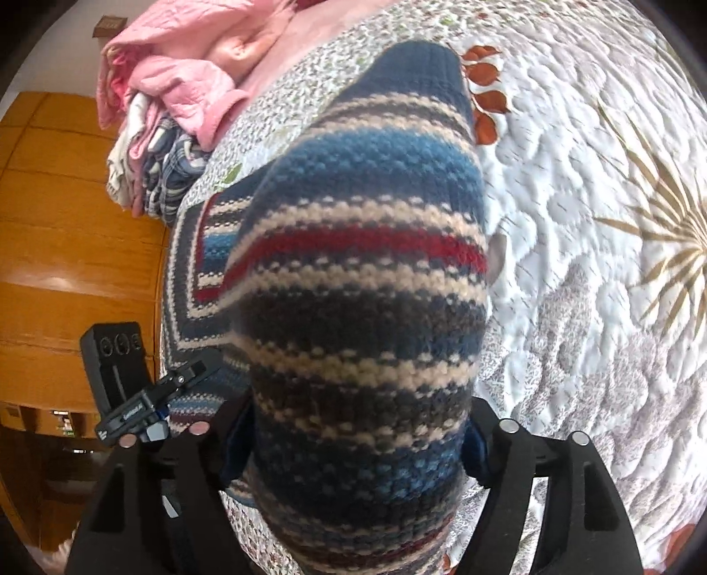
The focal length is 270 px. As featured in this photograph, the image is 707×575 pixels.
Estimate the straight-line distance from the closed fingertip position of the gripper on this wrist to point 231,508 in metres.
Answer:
0.33

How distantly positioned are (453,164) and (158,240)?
6.649 feet

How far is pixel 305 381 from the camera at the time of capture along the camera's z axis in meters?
0.07

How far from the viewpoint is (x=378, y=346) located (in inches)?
2.45

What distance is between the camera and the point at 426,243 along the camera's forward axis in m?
0.06

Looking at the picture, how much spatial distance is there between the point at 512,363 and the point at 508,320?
1.9cm

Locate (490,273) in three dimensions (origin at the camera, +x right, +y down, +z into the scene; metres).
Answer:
(0.062, -0.012, 0.111)

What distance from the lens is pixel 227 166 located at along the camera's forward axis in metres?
0.37

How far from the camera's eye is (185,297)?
172mm

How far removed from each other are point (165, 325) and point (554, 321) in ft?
0.82

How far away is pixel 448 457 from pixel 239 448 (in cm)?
6.6

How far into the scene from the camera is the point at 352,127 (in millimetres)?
74

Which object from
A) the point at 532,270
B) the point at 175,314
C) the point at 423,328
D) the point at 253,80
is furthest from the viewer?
the point at 253,80

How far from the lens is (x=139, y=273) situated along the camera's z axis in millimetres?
1368

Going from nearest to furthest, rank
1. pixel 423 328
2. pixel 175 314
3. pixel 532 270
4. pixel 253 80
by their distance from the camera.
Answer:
pixel 423 328
pixel 532 270
pixel 175 314
pixel 253 80

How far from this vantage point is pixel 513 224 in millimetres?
104

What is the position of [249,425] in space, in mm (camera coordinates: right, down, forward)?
(-36, 43, 82)

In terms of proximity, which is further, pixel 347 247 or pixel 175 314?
pixel 175 314

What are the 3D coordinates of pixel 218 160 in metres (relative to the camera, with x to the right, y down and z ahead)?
(-0.256, -0.264, 0.413)

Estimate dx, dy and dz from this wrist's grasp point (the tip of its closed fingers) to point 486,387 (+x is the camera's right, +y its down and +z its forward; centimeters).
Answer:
(5.8, 0.2, -2.4)

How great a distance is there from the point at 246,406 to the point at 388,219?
77 millimetres

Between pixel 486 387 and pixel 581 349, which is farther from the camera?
pixel 486 387

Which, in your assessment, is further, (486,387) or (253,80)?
(253,80)

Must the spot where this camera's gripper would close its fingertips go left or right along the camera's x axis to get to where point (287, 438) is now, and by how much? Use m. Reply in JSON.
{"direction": "left", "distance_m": 0.019}

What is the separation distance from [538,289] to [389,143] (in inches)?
3.25

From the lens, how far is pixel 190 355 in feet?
0.56

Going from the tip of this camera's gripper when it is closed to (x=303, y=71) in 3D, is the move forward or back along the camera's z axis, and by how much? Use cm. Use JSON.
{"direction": "forward", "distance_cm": 13.2}
